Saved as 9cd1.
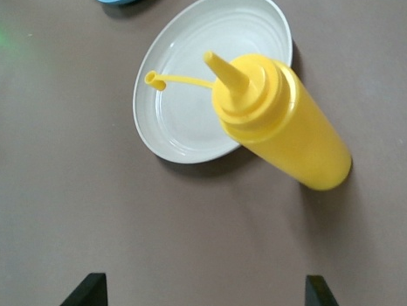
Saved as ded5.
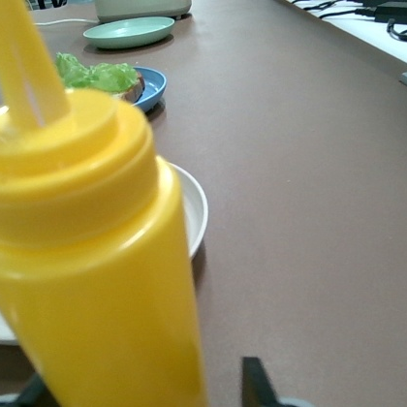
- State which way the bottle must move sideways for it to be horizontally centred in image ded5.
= right
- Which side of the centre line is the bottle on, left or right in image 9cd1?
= right
